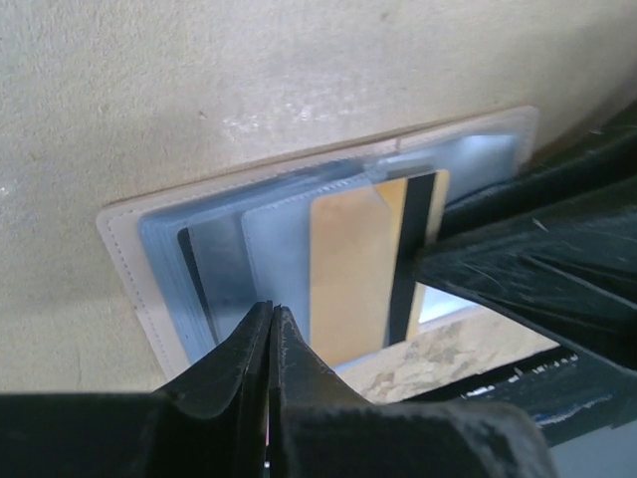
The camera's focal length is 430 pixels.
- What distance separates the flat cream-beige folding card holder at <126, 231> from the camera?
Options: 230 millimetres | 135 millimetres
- 135 millimetres
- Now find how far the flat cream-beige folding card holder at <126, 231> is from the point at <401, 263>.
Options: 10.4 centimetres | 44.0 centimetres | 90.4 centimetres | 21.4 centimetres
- 10.4 centimetres
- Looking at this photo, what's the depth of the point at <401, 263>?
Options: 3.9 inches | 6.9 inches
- 6.9 inches
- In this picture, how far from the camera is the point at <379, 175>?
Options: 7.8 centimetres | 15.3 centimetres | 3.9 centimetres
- 15.3 centimetres
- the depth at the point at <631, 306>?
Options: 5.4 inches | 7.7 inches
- 5.4 inches
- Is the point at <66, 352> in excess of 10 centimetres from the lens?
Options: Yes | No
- Yes
